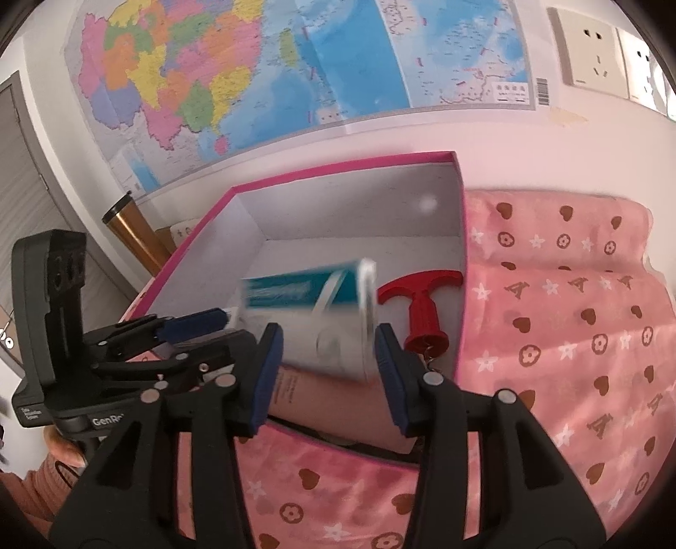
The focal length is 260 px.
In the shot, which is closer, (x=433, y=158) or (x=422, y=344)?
(x=422, y=344)

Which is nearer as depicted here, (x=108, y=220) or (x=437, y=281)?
(x=437, y=281)

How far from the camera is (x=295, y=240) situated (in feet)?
1.232

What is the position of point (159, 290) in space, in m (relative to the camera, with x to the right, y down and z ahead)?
(-0.189, 0.029, 0.246)

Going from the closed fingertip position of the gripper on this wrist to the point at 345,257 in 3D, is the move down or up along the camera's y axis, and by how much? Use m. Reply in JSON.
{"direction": "up", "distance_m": 0.046}

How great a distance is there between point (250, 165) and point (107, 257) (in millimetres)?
1308

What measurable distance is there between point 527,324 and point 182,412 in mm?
251

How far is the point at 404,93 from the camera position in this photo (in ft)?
0.677

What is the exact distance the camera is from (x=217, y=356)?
0.432 feet

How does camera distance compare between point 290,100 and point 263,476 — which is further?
point 290,100

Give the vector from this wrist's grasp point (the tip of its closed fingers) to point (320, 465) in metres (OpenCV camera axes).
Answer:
(-0.007, 0.121, 0.031)

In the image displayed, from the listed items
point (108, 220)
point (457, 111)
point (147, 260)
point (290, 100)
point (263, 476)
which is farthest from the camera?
point (147, 260)

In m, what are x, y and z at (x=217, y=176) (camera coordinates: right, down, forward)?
(-0.184, -0.148, 0.390)

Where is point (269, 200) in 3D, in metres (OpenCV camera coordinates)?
(-0.077, -0.086, 0.333)

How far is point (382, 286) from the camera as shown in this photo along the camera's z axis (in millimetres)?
244

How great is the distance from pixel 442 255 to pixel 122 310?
1596mm

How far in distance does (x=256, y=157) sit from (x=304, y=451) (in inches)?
13.97

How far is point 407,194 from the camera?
25.5cm

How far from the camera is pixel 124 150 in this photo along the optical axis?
1.418ft

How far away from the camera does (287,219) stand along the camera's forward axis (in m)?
0.352

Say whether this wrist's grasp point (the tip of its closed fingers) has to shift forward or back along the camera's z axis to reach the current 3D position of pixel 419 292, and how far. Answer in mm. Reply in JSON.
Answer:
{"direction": "forward", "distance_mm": 90}

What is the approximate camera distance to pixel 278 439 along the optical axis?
18.7cm

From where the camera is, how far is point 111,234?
981 mm

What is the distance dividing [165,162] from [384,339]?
1.702 feet

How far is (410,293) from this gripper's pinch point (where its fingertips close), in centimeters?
12.4

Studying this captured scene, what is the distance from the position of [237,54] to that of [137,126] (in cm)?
31.4

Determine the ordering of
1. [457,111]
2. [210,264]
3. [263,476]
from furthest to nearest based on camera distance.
[210,264]
[457,111]
[263,476]
